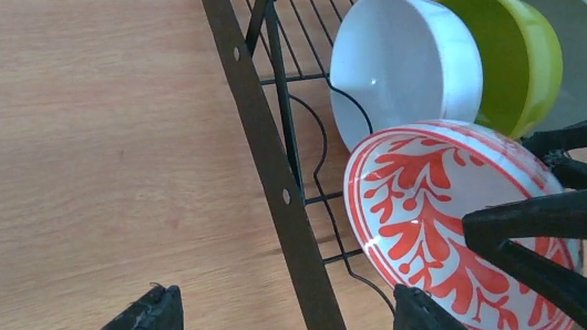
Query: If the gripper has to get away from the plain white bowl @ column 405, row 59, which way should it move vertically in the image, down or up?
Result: Down
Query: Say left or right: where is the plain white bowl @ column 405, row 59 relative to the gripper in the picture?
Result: Right
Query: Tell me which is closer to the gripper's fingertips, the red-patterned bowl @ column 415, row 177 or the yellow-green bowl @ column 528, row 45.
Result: The red-patterned bowl
